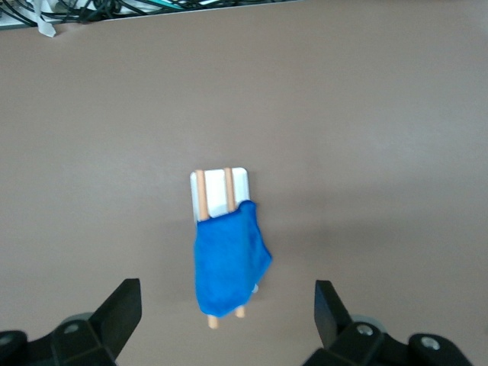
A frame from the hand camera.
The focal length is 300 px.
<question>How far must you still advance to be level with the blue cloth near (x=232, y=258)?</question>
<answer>Roughly 294 mm.</answer>
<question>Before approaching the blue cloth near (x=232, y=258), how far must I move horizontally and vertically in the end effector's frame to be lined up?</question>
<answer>Left by 11 mm, down by 78 mm.</answer>
